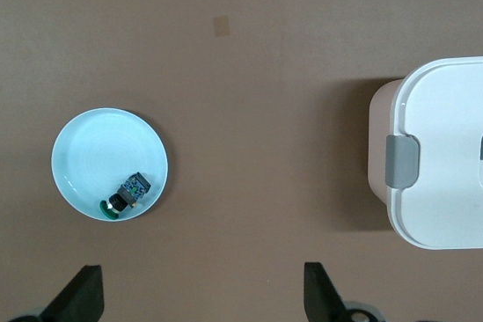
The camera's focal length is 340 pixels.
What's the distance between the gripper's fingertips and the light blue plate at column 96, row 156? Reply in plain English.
Measured at the fingertips, my distance to the light blue plate at column 96, row 156 is 44.2 centimeters.

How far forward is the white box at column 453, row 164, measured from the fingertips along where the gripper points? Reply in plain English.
To be level with the white box at column 453, row 164, the gripper must still advance 23.4 centimeters.

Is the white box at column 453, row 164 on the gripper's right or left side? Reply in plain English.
Horizontally, the white box at column 453, row 164 is offset from the gripper to the right.

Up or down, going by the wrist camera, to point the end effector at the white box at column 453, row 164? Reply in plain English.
In the camera picture, the vertical way to aim at the white box at column 453, row 164 is up.

